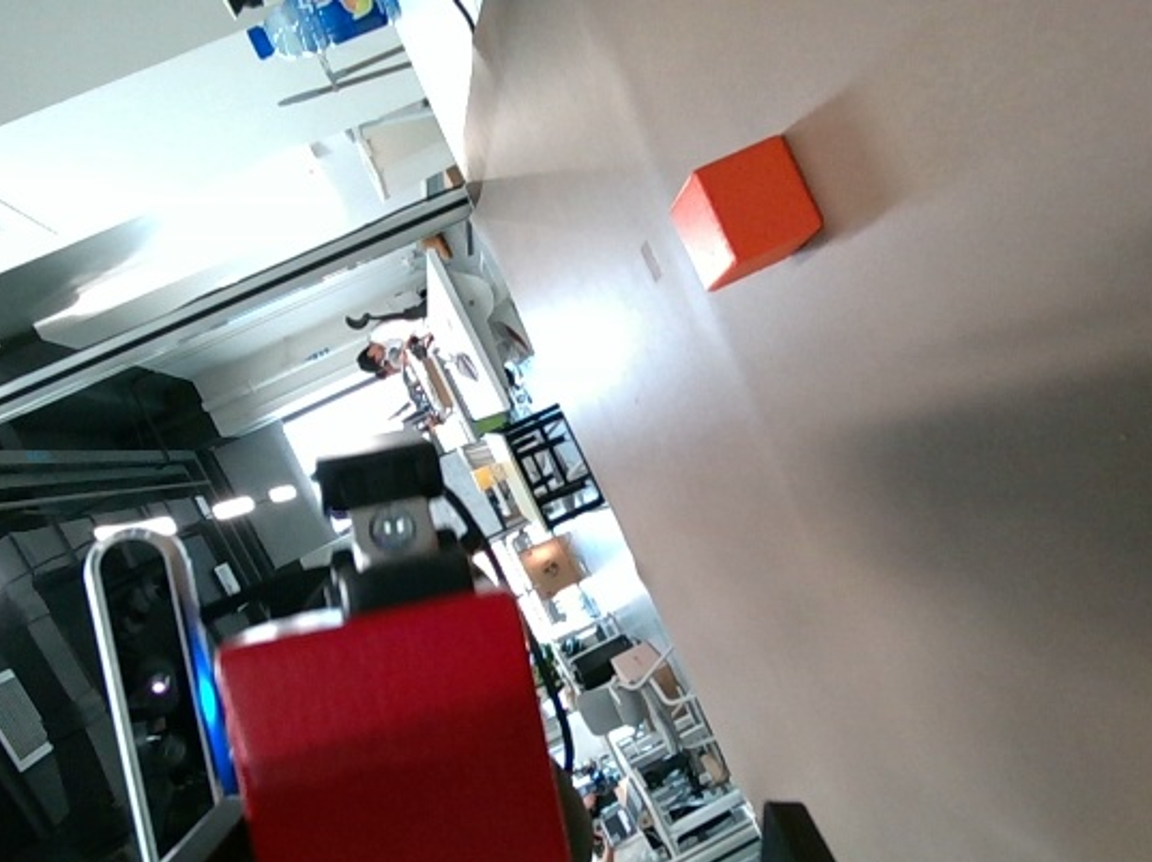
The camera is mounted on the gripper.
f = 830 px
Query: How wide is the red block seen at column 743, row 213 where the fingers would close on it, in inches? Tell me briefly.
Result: The red block seen at column 743, row 213 is approximately 2.5 inches in width.
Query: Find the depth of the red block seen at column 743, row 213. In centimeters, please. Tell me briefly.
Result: The red block seen at column 743, row 213 appears at a camera distance of 38.3 centimeters.
